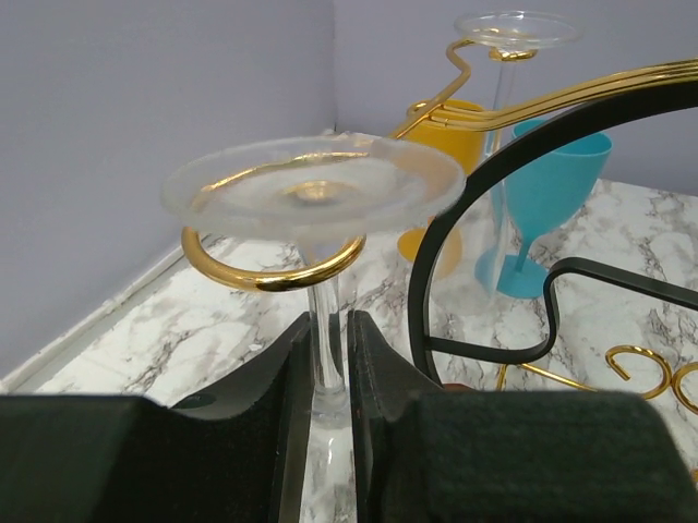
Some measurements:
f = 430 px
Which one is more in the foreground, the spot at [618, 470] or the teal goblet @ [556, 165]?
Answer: the spot at [618, 470]
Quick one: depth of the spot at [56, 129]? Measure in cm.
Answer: 36.4cm
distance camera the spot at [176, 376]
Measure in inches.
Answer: 14.8in
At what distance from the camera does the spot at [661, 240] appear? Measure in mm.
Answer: 541mm
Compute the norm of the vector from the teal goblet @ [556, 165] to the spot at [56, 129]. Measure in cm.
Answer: 42.8cm
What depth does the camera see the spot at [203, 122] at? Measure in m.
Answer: 0.519m
